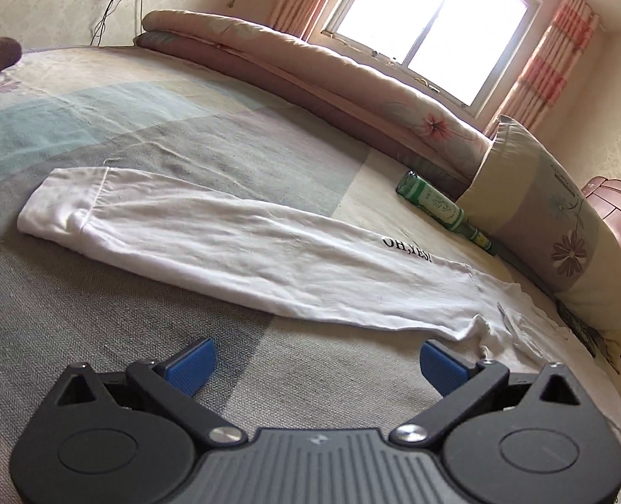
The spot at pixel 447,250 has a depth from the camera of 0.442 meters.
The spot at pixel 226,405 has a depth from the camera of 0.127 meters.
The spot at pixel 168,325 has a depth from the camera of 0.146 meters.
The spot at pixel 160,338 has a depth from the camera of 0.138 meters.
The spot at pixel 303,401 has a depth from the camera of 0.146 meters.
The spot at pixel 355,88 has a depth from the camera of 0.735 meters.
